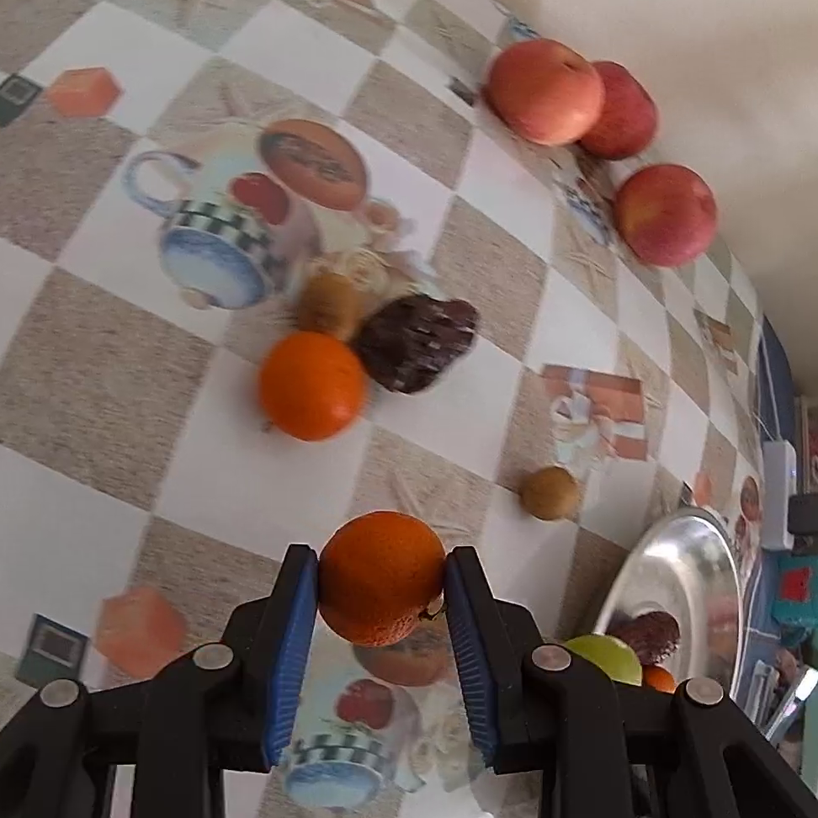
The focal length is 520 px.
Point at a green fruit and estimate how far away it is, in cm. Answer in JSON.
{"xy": [620, 661], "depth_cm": 16.2}
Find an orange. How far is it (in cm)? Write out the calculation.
Location: (312, 379)
Opposite edges: (264, 362), (360, 411)
Span in the image = sqrt((360 - 264)^2 + (411 - 362)^2) = 108 px
Physical span: about 3.4 cm
Depth = focal length * physical span / span in the image = 520 * 3.4 / 108 = 16.4 cm
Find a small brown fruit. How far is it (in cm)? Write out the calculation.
Location: (550, 490)
Opposite edges: (549, 466), (549, 520)
Span in the image = 520 - 466 = 54 px
Physical span: about 2.4 cm
Depth = focal length * physical span / span in the image = 520 * 2.4 / 54 = 23.1 cm
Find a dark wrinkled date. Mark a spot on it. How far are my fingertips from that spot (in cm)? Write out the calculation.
Where the fingertips would meet: pixel (373, 557), depth: about 13.1 cm
Dark wrinkled date: pixel (410, 337), depth: about 17.2 cm
Ahead = object depth - fingertip depth = 17.2 - 13.1 = 4.1 cm
Right of the fingertips: about 1.2 cm
Down from the fingertips: about -6.3 cm
Total distance = sqrt(ahead^2 + right^2 + down^2) = sqrt(4.1^2 + 1.2^2 + (-6.3)^2) = 7.6 cm
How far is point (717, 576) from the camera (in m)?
0.30
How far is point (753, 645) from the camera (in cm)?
38.6
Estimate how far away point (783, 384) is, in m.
0.52
